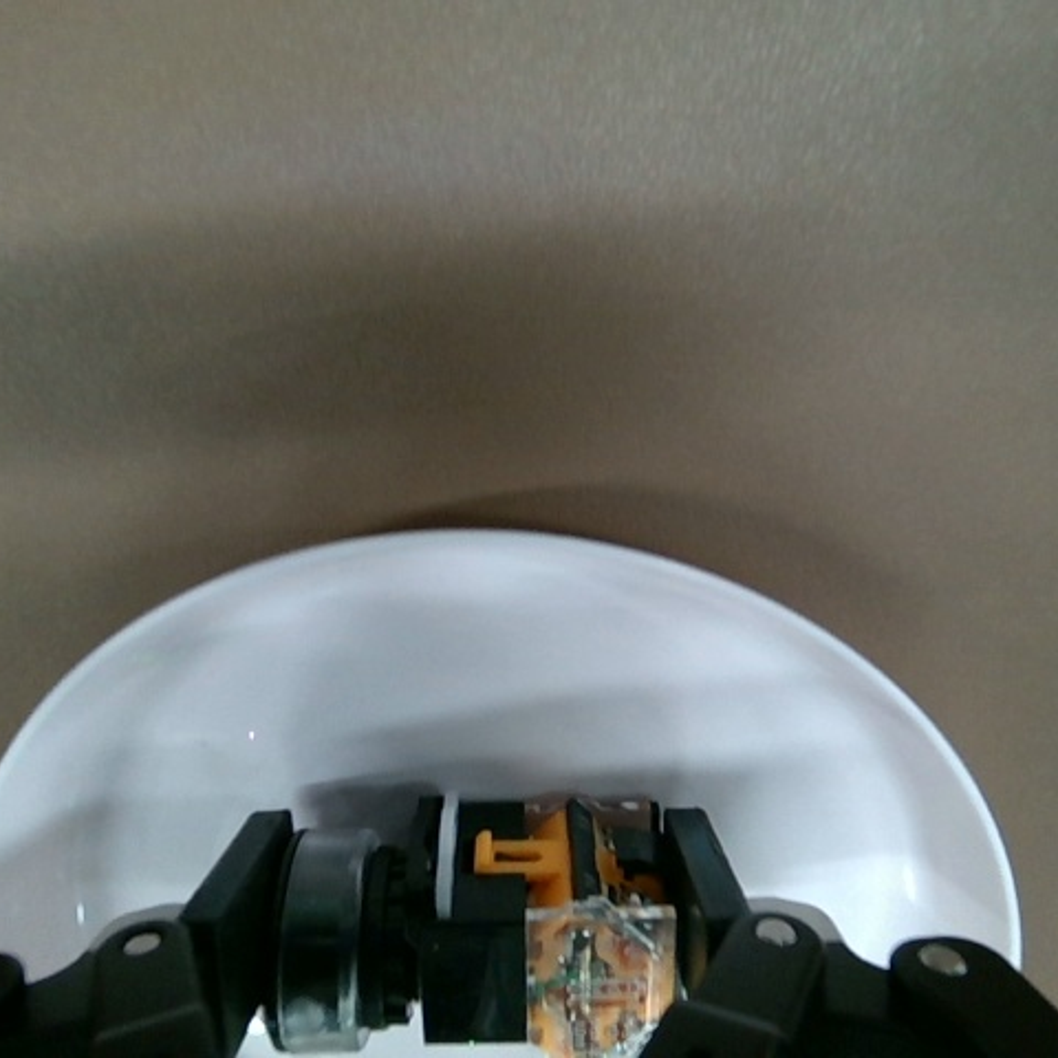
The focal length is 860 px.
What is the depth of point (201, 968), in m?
0.115
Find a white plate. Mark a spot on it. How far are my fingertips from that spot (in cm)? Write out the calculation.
Where the fingertips would meet: pixel (477, 843), depth ~ 16.4 cm
White plate: pixel (336, 682), depth ~ 14.3 cm
Ahead = object depth - fingertip depth = 14.3 - 16.4 = -2.1 cm
Right of the fingertips ~ -2.2 cm
Down from the fingertips ~ -3.5 cm
Straight-line distance = sqrt(ahead**2 + right**2 + down**2) = sqrt((-2.1)**2 + (-2.2)**2 + (-3.5)**2) = 4.6 cm
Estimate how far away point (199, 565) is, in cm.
14.3
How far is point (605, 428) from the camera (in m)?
0.133
